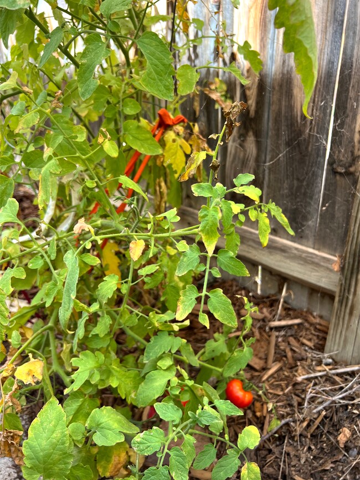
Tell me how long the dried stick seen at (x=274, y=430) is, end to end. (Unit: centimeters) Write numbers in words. nine centimetres
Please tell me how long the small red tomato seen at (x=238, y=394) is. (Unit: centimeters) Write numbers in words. six centimetres
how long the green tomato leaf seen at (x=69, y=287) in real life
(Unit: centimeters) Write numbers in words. twelve centimetres
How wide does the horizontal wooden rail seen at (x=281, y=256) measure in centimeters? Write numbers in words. eight centimetres
